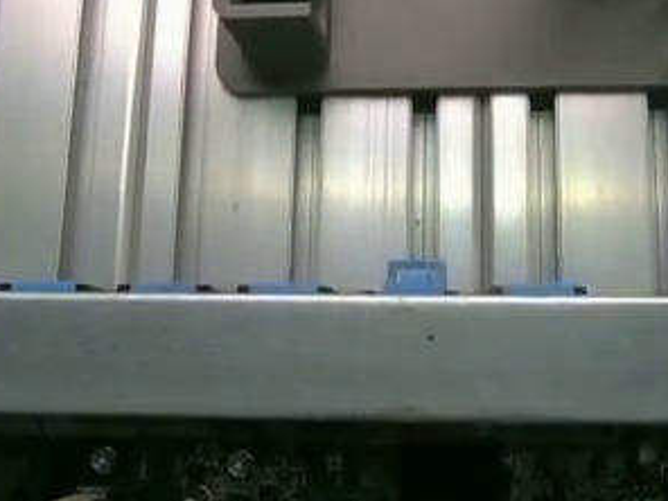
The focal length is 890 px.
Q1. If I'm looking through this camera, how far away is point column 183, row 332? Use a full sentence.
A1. The camera sees point column 183, row 332 at a depth of 4.9 in.

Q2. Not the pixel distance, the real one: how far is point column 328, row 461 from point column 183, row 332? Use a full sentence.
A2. The estimated distance from point column 183, row 332 to point column 328, row 461 is 6.0 in.

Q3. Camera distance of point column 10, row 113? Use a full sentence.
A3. The camera is separated from point column 10, row 113 by 12.6 in.

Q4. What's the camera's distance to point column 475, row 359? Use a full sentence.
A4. The distance from the camera to point column 475, row 359 comes out to 4.7 in.

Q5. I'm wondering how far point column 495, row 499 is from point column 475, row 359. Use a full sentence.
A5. Point column 475, row 359 and point column 495, row 499 are 6.1 in apart.

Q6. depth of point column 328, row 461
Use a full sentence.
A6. The camera is separated from point column 328, row 461 by 10.5 in.

